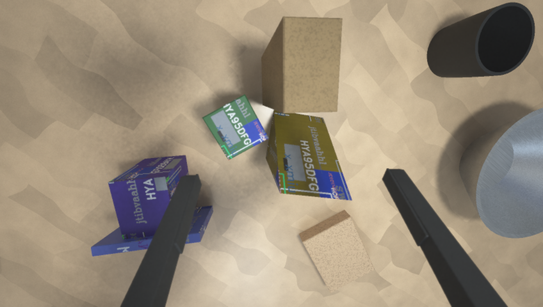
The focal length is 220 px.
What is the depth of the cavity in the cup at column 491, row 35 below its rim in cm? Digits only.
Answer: 5.1
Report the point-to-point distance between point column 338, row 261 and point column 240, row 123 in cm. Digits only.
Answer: 21.9
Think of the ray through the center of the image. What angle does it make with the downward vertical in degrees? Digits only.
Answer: 16
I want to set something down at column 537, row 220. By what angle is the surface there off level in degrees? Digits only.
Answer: 58
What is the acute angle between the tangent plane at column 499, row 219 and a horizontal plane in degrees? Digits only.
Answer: 56
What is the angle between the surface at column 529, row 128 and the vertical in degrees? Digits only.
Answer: 36
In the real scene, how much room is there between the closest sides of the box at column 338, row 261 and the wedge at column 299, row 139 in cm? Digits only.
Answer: 7.3
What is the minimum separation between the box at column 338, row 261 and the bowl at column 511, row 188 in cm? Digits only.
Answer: 12.2
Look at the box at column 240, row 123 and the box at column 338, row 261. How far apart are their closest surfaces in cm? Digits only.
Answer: 14.1
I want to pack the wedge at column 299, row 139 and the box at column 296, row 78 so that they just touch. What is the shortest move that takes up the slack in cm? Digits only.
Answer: 0.5
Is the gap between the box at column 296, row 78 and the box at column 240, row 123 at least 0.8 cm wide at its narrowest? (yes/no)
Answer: yes
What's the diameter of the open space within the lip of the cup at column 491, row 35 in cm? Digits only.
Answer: 5.3
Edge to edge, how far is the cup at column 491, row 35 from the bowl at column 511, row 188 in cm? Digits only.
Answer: 4.8
